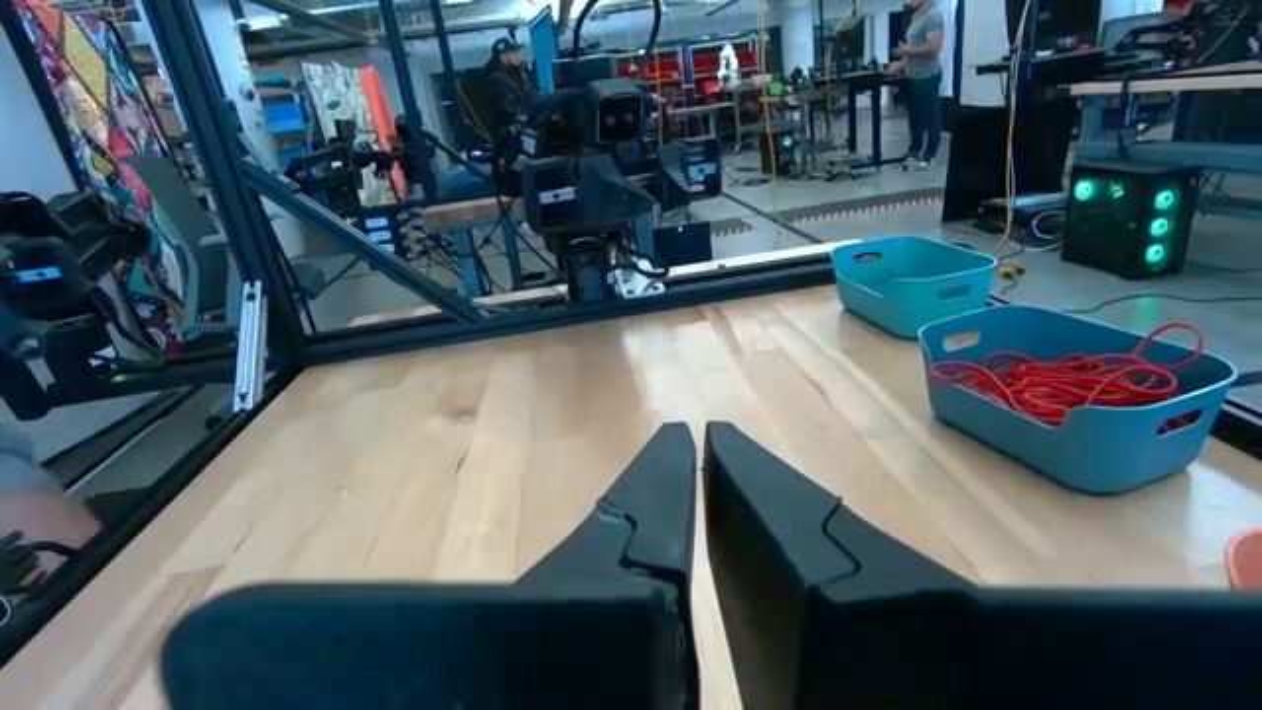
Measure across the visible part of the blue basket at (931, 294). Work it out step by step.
Real size ≈ 13.7 cm
Edges: (839, 287), (988, 287)
Apparent size = 988 − 839 = 149 px
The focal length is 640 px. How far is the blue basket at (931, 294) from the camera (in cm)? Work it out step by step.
Depth = focal length × real size ÷ apparent size = 640 × 13.7 ÷ 149 = 58.8 cm
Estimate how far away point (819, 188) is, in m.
4.008
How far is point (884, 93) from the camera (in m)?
4.087
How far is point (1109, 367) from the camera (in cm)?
39.8
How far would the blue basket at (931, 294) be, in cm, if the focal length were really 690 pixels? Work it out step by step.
Depth = focal length × real size ÷ apparent size = 690 × 13.7 ÷ 149 = 63.4 cm
